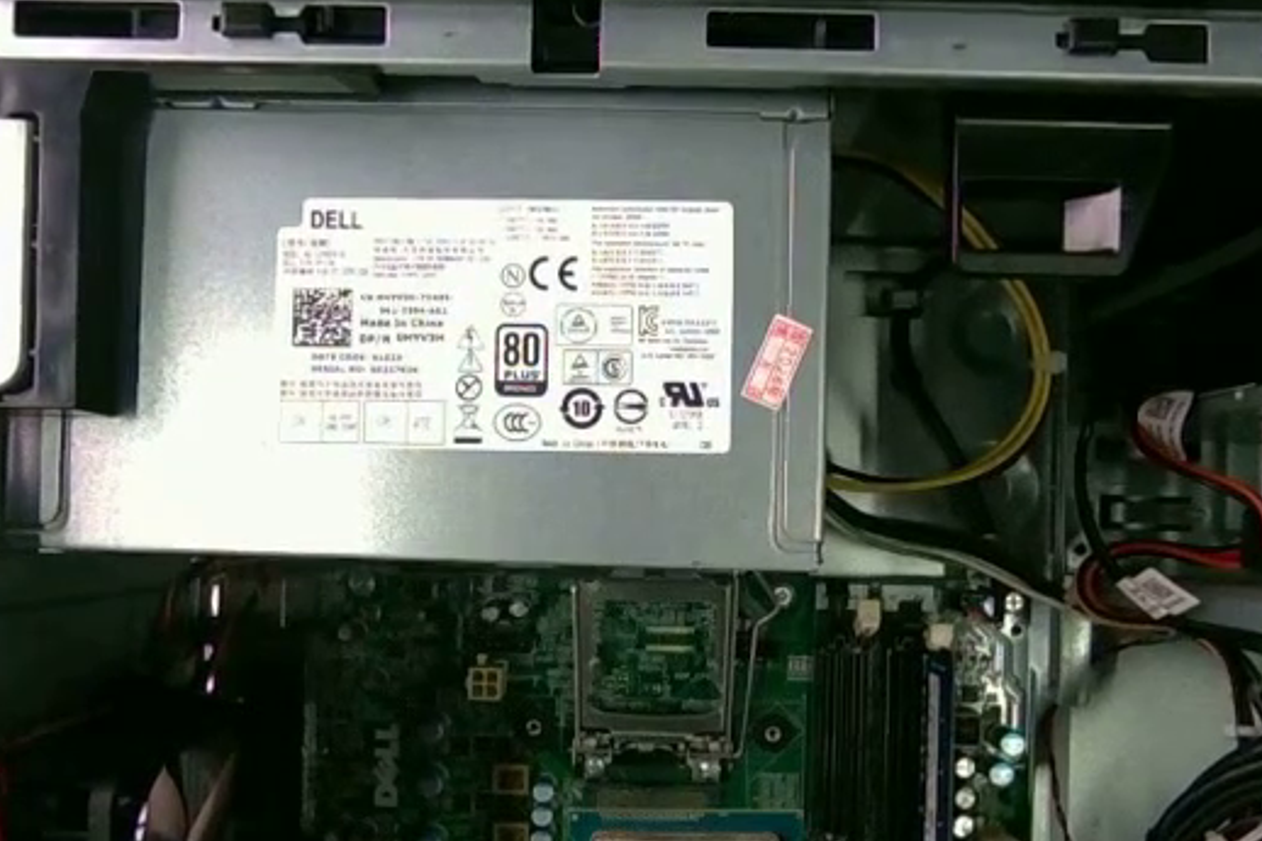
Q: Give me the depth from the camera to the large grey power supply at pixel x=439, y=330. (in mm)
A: 163 mm
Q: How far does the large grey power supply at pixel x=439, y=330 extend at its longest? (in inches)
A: 4.5 in
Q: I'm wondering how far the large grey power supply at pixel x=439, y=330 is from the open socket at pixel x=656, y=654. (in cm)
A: 16.4 cm
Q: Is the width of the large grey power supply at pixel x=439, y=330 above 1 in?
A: yes
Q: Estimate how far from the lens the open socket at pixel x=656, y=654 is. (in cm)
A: 30.3 cm
